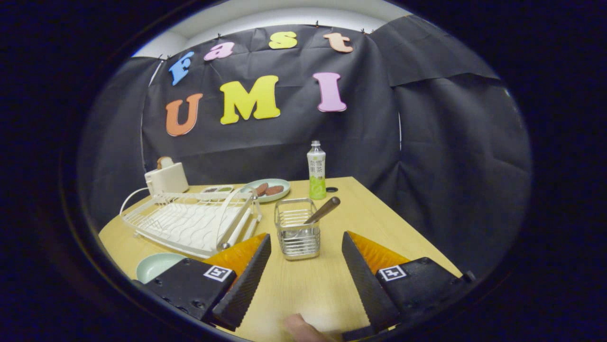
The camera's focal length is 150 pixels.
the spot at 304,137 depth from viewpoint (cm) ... 77.7
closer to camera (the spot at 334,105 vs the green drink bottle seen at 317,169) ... green drink bottle seen at 317,169
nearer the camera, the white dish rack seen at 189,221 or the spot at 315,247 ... spot at 315,247
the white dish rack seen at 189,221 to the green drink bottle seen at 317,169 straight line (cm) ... 44.5
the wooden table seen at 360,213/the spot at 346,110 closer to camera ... wooden table seen at 360,213
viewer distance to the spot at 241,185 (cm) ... 72.2
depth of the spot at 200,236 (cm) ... 27.4
